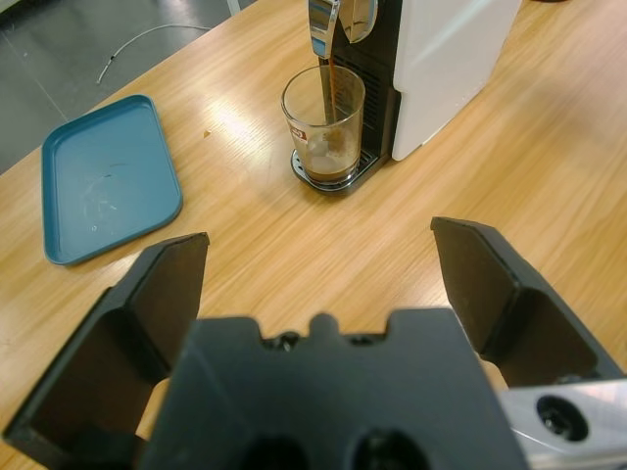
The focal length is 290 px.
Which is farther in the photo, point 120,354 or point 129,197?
point 129,197

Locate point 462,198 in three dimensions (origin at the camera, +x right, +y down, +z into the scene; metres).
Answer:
(0.155, -0.060, 0.315)

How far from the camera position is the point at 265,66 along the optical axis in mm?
435

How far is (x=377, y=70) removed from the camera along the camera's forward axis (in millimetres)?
237

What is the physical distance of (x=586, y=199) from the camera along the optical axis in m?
0.299

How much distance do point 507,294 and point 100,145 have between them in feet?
1.676

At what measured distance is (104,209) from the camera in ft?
1.172

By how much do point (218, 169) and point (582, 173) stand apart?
416mm

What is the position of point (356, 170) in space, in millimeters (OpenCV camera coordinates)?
(39, -90, 313)

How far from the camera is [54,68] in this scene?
184.0cm

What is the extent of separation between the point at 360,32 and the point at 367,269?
0.196 metres

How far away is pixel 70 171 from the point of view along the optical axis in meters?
0.390

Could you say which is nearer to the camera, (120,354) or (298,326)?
(120,354)

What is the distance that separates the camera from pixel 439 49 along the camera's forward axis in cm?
23.8

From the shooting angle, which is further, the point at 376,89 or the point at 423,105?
the point at 423,105

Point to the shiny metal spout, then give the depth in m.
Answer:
[333, 21], 0.199 m

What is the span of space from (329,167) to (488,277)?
22.7 centimetres

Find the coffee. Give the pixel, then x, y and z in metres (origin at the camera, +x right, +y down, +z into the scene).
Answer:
(331, 167), at (0.011, -0.085, 0.288)

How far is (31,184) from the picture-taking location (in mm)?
392
